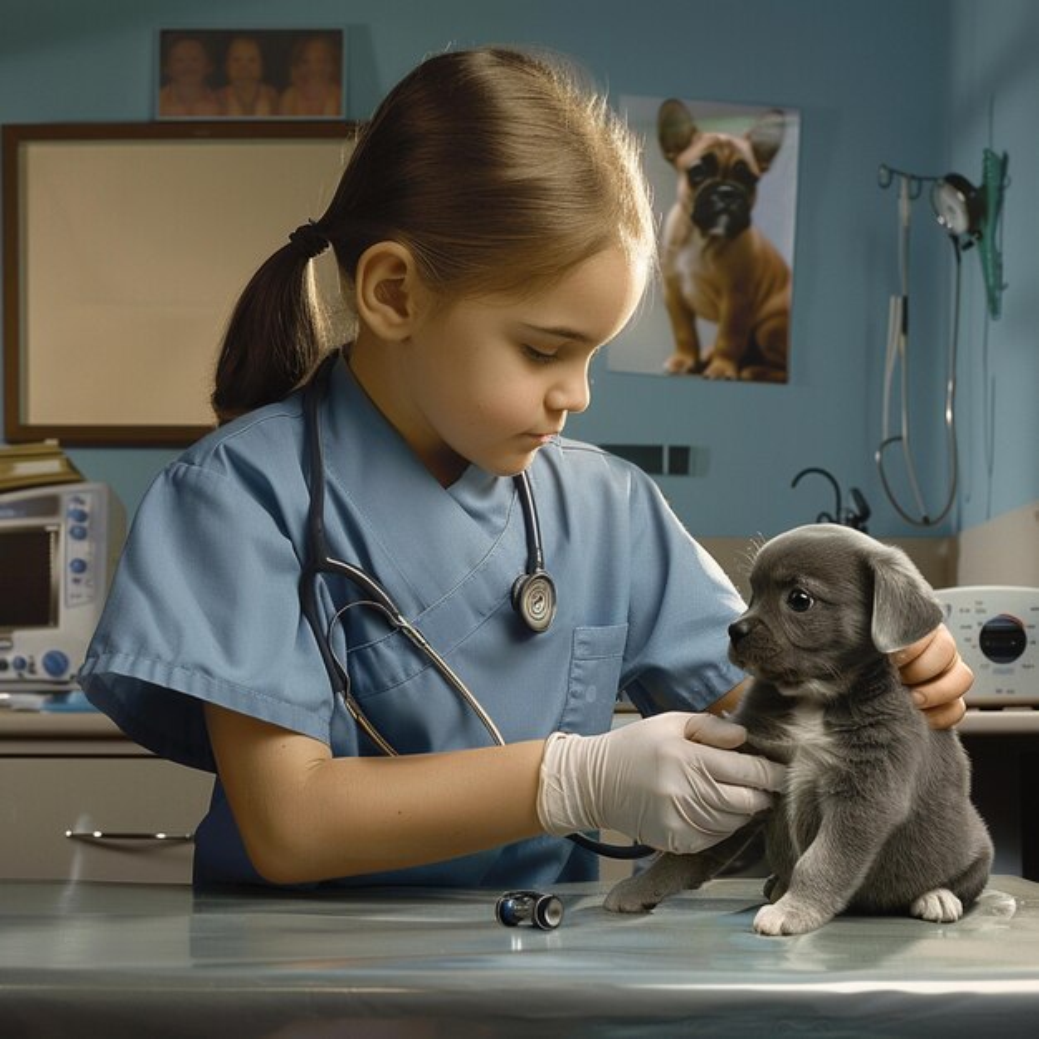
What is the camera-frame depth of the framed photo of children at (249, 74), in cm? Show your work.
Opposite edges: (158, 74), (343, 74)
Real size across the line of sight ~ 36.0 cm
Size in pixels = 343 - 158 = 185 px
Focal length ~ 1490 px
Distance = focal length * real size / size in pixels = 1490 * 36.0 / 185 = 289.9 cm
